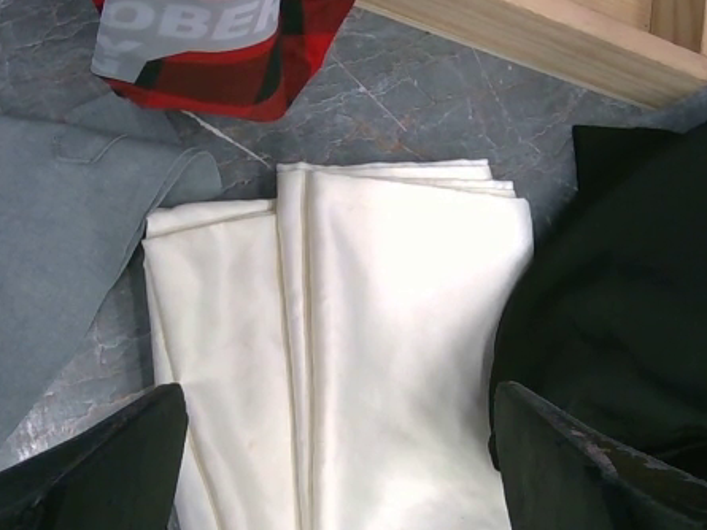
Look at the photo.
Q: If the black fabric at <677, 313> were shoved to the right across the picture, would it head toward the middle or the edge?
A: the edge
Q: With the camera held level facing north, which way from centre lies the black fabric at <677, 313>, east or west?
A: east
